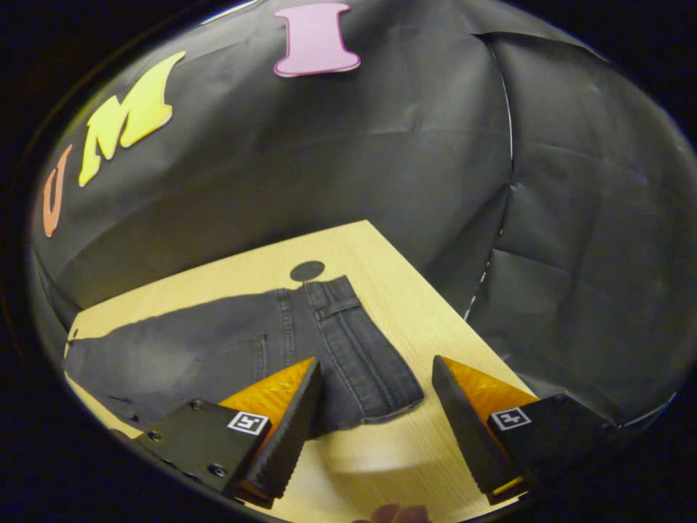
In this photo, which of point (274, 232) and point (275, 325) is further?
point (274, 232)

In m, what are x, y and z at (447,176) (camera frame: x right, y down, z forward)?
(0.212, -0.214, 0.448)

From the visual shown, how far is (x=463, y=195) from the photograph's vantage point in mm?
468

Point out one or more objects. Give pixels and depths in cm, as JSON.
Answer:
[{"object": "jeans", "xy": [349, 349], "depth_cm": 17.6}]

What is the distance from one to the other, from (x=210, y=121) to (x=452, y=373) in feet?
1.659

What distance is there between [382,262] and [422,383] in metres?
0.197

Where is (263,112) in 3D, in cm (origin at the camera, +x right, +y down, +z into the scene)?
(-16.1, -29.8, 31.3)

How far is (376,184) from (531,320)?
66.7cm

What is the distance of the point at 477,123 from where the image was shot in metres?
0.382

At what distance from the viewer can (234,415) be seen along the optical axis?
6.6 centimetres

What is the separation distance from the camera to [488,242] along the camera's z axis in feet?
1.871

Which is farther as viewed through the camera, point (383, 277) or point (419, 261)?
point (419, 261)

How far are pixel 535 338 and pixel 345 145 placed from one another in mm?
847

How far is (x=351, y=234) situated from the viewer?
418mm

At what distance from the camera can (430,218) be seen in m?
0.489

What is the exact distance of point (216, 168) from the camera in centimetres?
34.5

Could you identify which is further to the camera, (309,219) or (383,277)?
(309,219)

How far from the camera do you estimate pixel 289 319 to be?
0.228 meters
